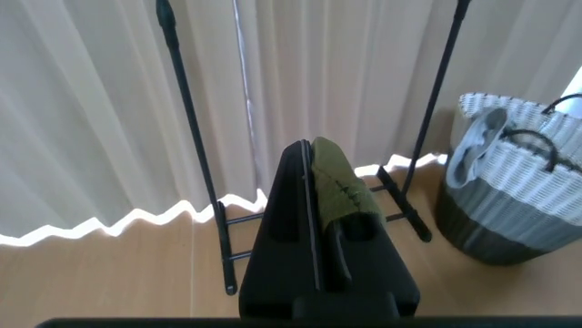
Camera distance of the point at 243,242? Report lengths in cm. Reply in plain English. From the viewpoint of this photo, the point at 243,242 is 113.1cm away.
How far do you reckon the point at 289,113 is from the point at 208,281? Report lengths in cm. Reply in plain English. Straight-line distance, the point at 289,113 to the point at 208,281: 64.6cm.
Need the farther of the point at 114,227 and the point at 208,281 from the camera. Reply in plain English. Looking at the point at 114,227 and the point at 208,281, the one further back is the point at 114,227.
For this image, determine the depth of the point at 289,113. Report lengths in cm. Reply in plain English. From the viewpoint of this photo, the point at 289,113 is 105.0cm away.
Work out how far the point at 136,292 is from the camera's viewpoint. Report lengths in cm. Reply in plain English. From where the picture was taken, the point at 136,292 is about 100.2cm away.
Estimate how far from the lens the point at 106,284 is. Report lengths in cm. Reply in plain English. Seen from the camera, the point at 106,284 lies at a depth of 102.5cm.
The point at 224,216 is how far from the camera? Report lengths in cm. Reply in plain English. Measured from the camera, the point at 224,216 is 121.1cm away.
